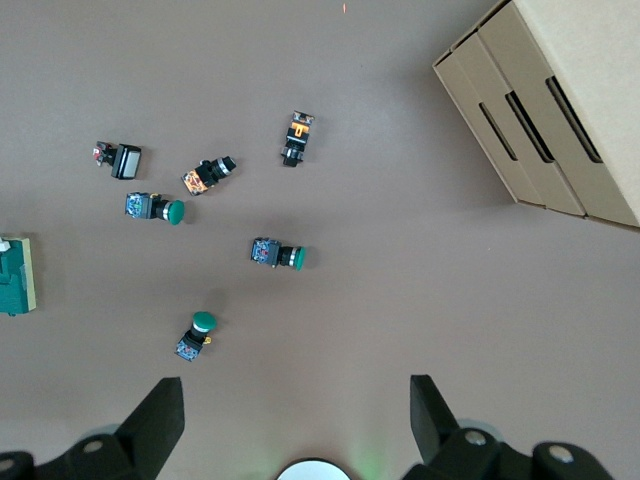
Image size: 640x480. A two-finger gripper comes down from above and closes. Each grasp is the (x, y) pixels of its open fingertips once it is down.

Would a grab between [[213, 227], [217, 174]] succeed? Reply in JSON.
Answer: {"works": false, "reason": "finger_hits_object"}

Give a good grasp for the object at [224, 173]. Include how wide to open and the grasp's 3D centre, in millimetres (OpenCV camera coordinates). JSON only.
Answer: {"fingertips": [[200, 157], [223, 187]], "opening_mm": 56, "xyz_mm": [-165, -103, 579]}

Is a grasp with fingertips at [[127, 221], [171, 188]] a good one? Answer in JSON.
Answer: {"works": true}

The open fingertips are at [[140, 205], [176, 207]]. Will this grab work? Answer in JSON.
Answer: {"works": false, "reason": "too_narrow"}

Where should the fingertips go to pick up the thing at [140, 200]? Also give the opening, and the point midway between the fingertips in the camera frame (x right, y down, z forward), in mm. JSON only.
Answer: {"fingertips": [[156, 223], [160, 188]], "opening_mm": 56, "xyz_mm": [-251, -54, 590]}

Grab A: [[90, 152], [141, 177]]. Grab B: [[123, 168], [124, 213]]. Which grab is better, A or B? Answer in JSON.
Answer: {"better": "A", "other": "finger_hits_object"}

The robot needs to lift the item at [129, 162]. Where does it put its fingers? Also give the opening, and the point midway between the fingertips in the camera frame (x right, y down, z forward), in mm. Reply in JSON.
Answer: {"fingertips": [[113, 180], [122, 135]], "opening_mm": 69, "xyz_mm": [-306, -125, 576]}

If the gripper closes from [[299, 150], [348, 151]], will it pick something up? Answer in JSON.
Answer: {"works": false, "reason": "finger_hits_object"}

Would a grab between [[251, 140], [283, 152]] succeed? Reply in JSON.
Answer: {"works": false, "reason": "finger_hits_object"}

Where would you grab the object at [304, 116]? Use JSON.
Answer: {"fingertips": [[281, 137], [313, 146]]}

